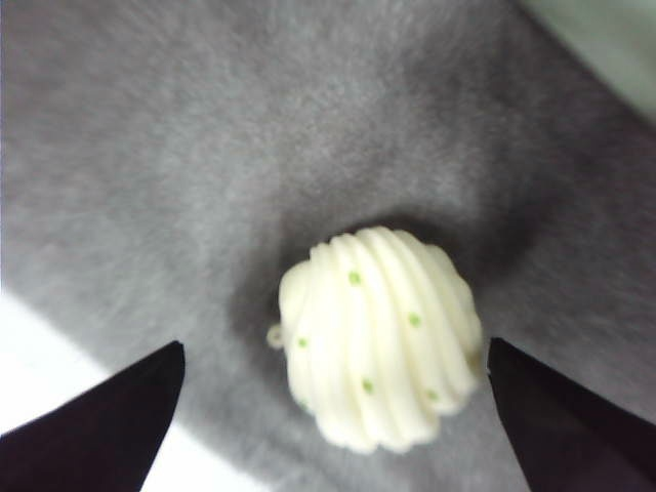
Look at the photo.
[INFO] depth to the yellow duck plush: no yellow duck plush in view
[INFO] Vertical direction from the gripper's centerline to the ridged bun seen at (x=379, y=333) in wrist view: up
